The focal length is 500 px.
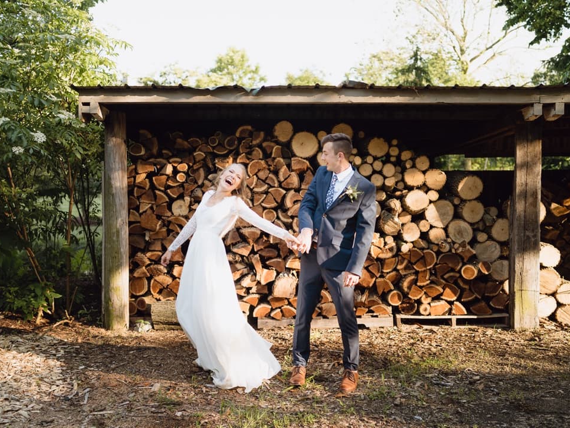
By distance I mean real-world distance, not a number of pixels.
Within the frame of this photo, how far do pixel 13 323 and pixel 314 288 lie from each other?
154 inches

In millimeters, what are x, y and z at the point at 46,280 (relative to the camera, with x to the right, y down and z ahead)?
(-3019, 836, 6299)

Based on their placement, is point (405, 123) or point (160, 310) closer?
point (160, 310)

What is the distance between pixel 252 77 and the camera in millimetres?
42082

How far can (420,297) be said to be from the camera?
6093 millimetres

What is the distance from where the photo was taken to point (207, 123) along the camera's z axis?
6.36 m

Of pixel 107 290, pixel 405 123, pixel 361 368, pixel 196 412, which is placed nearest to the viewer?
pixel 196 412

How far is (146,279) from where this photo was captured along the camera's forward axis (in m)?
5.99

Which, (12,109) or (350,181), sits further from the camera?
(12,109)

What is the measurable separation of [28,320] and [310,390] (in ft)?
12.3

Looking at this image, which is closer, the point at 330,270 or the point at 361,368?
the point at 330,270

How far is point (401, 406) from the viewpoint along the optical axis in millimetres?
3709

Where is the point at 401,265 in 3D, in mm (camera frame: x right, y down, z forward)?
(1392, 616, 6057)

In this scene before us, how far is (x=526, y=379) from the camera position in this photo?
14.2 ft

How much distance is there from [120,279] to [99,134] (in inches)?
69.5

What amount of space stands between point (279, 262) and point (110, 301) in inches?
76.8

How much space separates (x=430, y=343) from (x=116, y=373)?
3.19 meters

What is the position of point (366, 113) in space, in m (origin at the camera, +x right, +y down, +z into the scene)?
(0.94, -1.17, 5.87)

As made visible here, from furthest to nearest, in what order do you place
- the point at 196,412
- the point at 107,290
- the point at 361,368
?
the point at 107,290 → the point at 361,368 → the point at 196,412

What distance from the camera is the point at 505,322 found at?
6063 millimetres

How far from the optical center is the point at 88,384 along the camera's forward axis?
407cm

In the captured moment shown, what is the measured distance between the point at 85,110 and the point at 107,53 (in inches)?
49.6

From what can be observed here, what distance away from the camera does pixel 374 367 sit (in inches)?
181
